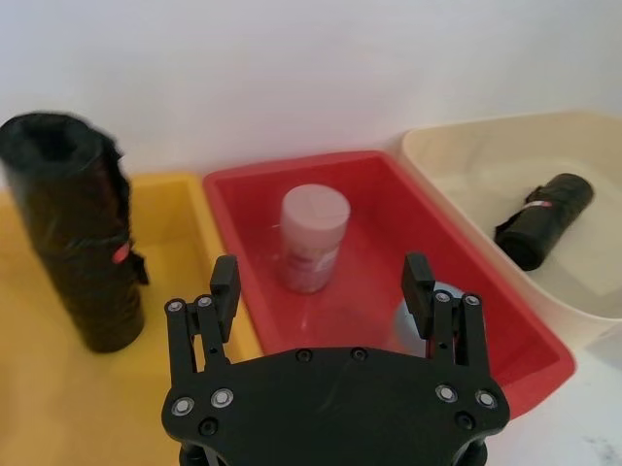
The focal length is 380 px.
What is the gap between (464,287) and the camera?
31.6 centimetres

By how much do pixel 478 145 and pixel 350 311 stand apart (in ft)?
0.94

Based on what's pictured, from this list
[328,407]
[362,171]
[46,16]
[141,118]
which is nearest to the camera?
[328,407]

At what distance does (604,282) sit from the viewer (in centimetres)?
41.3

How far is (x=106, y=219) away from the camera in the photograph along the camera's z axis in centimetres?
19.7

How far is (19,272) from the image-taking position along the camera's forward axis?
29.4cm

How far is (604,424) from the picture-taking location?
12.54 inches

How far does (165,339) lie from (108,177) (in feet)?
0.49

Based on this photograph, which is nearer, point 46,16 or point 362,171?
point 46,16

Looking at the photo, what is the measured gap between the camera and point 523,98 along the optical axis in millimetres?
467

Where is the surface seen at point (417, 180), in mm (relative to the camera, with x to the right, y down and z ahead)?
(104, -53, 371)

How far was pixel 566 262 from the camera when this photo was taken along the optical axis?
0.43 m

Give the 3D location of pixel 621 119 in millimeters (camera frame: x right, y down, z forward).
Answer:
(424, -156, 516)

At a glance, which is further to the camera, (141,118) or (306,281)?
(306,281)

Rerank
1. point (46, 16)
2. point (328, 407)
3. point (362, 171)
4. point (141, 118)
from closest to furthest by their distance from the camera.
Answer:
1. point (328, 407)
2. point (46, 16)
3. point (141, 118)
4. point (362, 171)

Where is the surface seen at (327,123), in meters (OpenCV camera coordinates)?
(0.016, -0.102, 0.353)

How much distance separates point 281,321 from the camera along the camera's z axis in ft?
1.05

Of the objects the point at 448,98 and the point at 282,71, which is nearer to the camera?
the point at 282,71

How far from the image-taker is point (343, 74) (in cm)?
32.6

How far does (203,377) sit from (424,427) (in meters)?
0.06

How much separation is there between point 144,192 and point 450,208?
0.26 m

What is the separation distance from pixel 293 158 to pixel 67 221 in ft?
0.70

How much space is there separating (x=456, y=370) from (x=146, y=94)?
254mm
